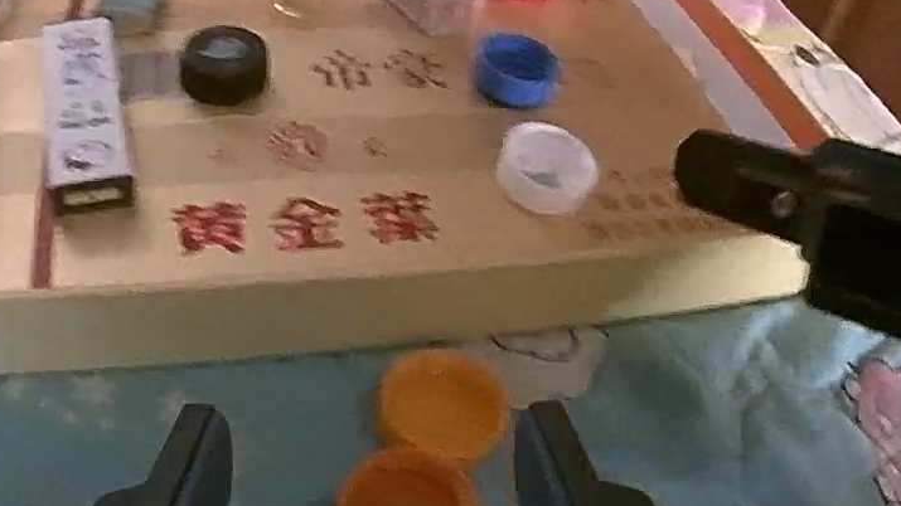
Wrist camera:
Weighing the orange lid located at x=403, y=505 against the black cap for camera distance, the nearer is the orange lid.
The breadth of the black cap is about 2.9 centimetres.
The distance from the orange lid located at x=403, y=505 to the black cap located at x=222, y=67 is 14.9 centimetres.
